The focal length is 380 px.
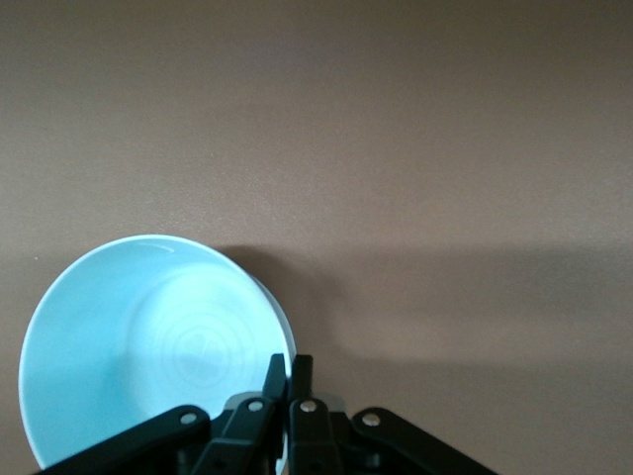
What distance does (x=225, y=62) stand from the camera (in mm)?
193

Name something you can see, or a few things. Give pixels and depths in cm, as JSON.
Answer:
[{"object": "blue bowl", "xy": [148, 345], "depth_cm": 19.2}]

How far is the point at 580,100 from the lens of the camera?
0.564 ft

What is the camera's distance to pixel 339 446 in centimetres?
10.6

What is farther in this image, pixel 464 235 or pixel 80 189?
pixel 80 189

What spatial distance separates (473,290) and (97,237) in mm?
190

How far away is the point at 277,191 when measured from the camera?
0.616ft

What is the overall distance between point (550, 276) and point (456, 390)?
67mm

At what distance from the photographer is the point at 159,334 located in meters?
0.19

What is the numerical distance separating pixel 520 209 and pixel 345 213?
8.0 centimetres

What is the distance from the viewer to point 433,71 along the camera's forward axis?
7.10 inches

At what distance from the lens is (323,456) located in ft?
0.29

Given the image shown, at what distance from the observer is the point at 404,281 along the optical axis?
7.09 inches

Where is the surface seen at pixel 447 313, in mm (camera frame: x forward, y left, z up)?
(177, -60, -34)

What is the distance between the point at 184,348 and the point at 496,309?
0.497 ft

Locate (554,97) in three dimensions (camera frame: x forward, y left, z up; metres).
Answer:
(0.173, -0.108, 0.065)

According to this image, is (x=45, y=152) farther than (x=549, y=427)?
Yes
